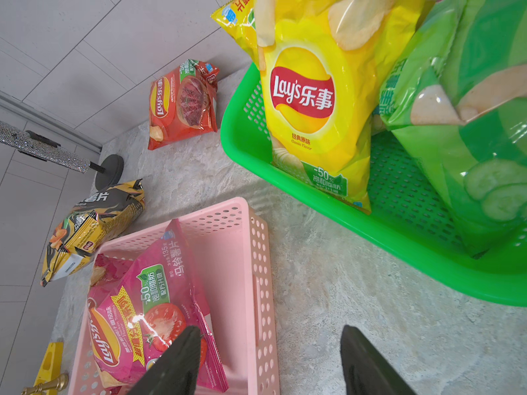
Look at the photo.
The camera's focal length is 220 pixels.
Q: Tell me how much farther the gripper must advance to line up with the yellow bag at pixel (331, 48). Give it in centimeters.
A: 14 centimeters
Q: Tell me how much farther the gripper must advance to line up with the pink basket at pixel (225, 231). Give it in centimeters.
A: 26 centimeters
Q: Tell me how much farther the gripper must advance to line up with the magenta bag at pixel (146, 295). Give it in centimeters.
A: 15 centimeters
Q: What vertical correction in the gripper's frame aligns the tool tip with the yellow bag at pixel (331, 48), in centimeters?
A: up 11 centimeters
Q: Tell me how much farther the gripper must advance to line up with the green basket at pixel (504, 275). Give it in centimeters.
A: 5 centimeters
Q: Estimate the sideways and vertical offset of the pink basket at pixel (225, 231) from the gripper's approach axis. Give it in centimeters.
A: left 8 centimeters, down 11 centimeters
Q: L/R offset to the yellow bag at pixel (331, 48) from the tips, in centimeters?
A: right 4 centimeters
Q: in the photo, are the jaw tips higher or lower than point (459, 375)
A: higher
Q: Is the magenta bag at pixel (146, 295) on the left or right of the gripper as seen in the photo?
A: left
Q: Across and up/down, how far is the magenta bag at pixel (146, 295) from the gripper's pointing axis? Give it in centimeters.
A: left 16 centimeters, down 14 centimeters
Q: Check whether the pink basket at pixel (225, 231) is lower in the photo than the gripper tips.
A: no
